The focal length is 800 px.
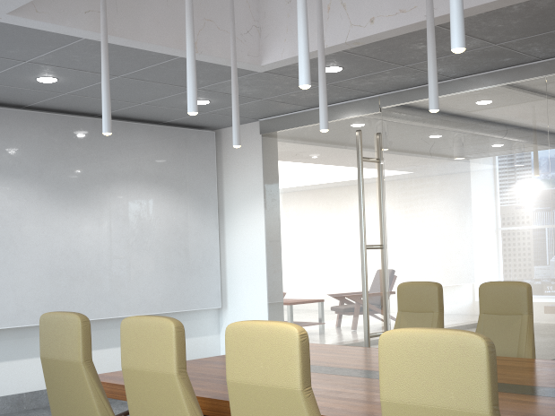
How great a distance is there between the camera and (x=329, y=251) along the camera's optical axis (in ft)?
32.3

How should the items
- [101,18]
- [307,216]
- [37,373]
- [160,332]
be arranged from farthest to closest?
[307,216] > [37,373] > [101,18] > [160,332]

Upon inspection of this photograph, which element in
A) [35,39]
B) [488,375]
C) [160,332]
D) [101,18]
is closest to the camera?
[488,375]

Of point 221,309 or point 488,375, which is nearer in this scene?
point 488,375

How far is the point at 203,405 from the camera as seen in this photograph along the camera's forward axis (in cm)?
441

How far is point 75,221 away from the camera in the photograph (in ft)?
31.1

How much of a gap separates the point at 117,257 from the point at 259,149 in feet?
7.97

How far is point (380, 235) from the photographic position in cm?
930

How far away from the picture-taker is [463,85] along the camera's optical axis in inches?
336

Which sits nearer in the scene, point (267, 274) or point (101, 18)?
point (101, 18)

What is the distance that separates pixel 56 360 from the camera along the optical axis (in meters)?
4.34

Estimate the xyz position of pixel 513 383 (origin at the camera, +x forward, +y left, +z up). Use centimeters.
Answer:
(454, -135, -100)

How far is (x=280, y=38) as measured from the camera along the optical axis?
24.5 ft

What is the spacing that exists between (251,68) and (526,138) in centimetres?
285

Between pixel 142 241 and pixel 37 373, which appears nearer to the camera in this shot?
pixel 37 373

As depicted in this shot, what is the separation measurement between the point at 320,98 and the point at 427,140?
9.77 feet

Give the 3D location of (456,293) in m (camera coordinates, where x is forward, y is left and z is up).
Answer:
(8.58, -1.93, -0.92)

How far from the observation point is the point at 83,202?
9.57 meters

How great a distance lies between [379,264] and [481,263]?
1.32 meters

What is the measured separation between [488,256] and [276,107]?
3.21 meters

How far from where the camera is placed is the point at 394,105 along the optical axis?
30.1ft

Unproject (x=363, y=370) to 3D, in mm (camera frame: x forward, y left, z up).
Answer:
(5213, -566, -1071)

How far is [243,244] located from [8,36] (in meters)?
5.23
